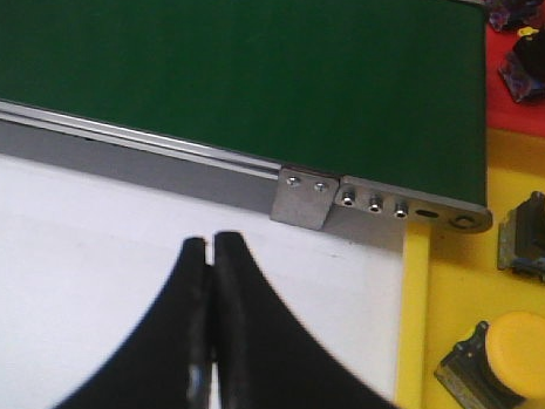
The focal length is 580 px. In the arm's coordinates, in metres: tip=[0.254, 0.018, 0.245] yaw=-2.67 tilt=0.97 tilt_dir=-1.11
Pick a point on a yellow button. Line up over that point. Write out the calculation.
Yellow button: at (529, 352)
Going straight down, the gripper lands: below the image
Gap right in the image: about 0.137 m
Gap up in the image: about 0.023 m
Image right, in the arm's axes = (cos(yaw), sin(yaw)) = (cos(-2.67), sin(-2.67)) = (-0.891, -0.454)
Image up, in the arm's axes = (-sin(yaw), cos(yaw)) = (0.454, -0.891)
Move = gap right * image right + gap up * image up = 0.137 * (-0.891, -0.454) + 0.023 * (0.454, -0.891) = (-0.112, -0.083) m
Goal = tip + move = (0.254, 0.018) + (-0.112, -0.083) = (0.142, -0.065) m
Length of the move = sqrt((-0.112)^2 + (-0.083)^2) = 0.139 m
Already lined up (within 0.02 m)? 0.139 >= 0.02, so no
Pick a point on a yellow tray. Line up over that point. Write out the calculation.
Yellow tray: at (455, 287)
Going straight down, the gripper lands: below the image
Gap right in the image: about 0.143 m
Gap up in the image: about 0.078 m
Image right, in the arm's axes = (cos(yaw), sin(yaw)) = (cos(-2.67), sin(-2.67)) = (-0.891, -0.454)
Image up, in the arm's axes = (-sin(yaw), cos(yaw)) = (0.454, -0.891)
Move = gap right * image right + gap up * image up = 0.143 * (-0.891, -0.454) + 0.078 * (0.454, -0.891) = (-0.092, -0.134) m
Goal = tip + move = (0.254, 0.018) + (-0.092, -0.134) = (0.162, -0.116) m
Length of the move = sqrt((-0.092)^2 + (-0.134)^2) = 0.163 m
Already lined up (within 0.02 m)? 0.163 >= 0.02, so no
